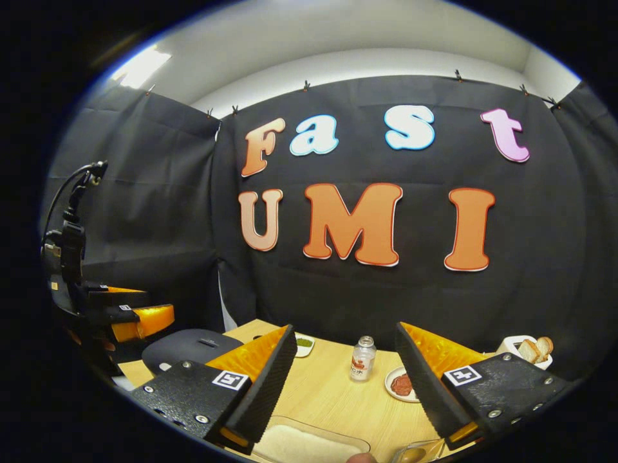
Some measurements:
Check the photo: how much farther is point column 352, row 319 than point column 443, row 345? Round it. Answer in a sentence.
I'd say 65 centimeters.

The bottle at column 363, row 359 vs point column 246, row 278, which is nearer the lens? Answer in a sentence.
The bottle at column 363, row 359 is closer to the camera.

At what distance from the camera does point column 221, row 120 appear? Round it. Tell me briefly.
Roughly 124 centimeters from the viewpoint.

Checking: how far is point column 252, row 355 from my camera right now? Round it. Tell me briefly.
Looks like 10 centimeters.

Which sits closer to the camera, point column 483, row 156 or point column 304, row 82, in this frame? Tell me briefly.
Point column 483, row 156, it seems.

